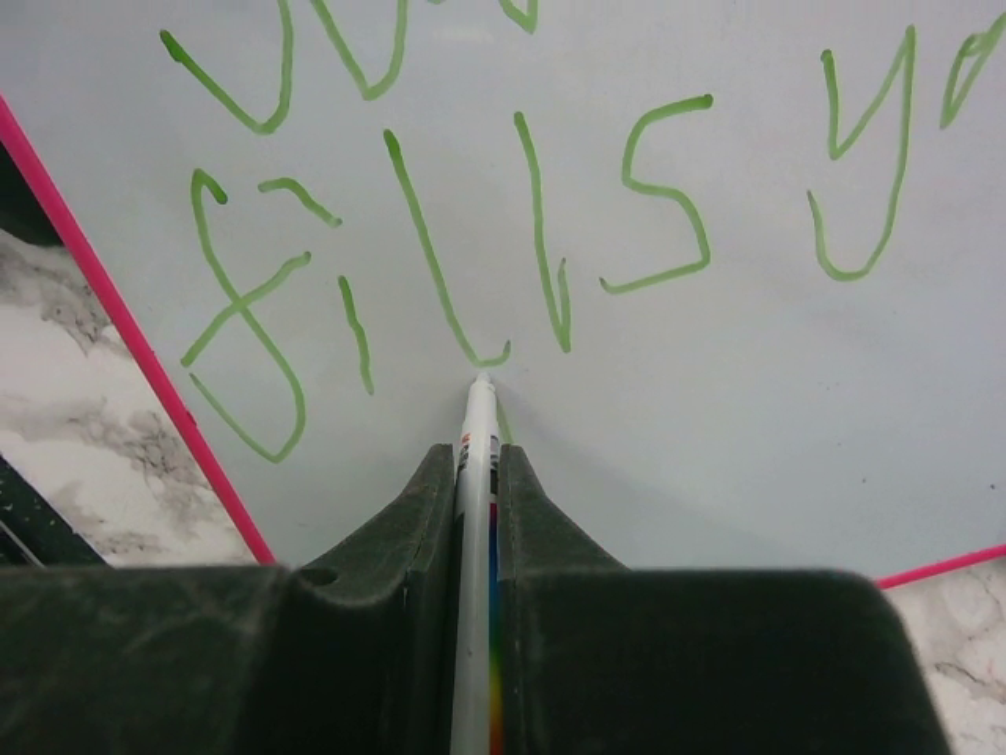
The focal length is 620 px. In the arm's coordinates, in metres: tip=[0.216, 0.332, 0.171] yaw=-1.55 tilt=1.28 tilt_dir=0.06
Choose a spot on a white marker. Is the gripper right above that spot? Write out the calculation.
White marker: pixel (480, 431)
Going straight down, the gripper lands at: (482, 462)
Offset right in the picture ≈ -0.001 m
Offset up in the picture ≈ 0.008 m
Picture right, in the arm's axes = (cos(yaw), sin(yaw)) = (cos(-1.55), sin(-1.55)) = (0.021, -1.000)
Picture up, in the arm's axes = (-sin(yaw), cos(yaw)) = (1.000, 0.021)
Move = offset right × picture right + offset up × picture up = -0.001 × (0.021, -1.000) + 0.008 × (1.000, 0.021) = (0.008, 0.001) m
Goal = tip + move = (0.216, 0.332) + (0.008, 0.001) = (0.224, 0.333) m
Distance to move = √(0.008² + 0.001²) = 0.008 m
Lined up (within 0.02 m)? 0.008 < 0.02, so yes
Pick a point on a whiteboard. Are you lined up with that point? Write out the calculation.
Whiteboard: pixel (725, 291)
Going straight down, the gripper lands at: (482, 462)
Offset right in the picture ≈ 0.069 m
Offset up in the picture ≈ 0.057 m
Picture right, in the arm's axes = (cos(yaw), sin(yaw)) = (cos(-1.55), sin(-1.55)) = (0.021, -1.000)
Picture up, in the arm's axes = (-sin(yaw), cos(yaw)) = (1.000, 0.021)
Move = offset right × picture right + offset up × picture up = 0.069 × (0.021, -1.000) + 0.057 × (1.000, 0.021) = (0.058, -0.068) m
Goal = tip + move = (0.216, 0.332) + (0.058, -0.068) = (0.274, 0.264) m
Distance to move = √(0.058² + (-0.068)²) = 0.089 m
Lined up (within 0.02 m)? 0.089 ≥ 0.02, so no
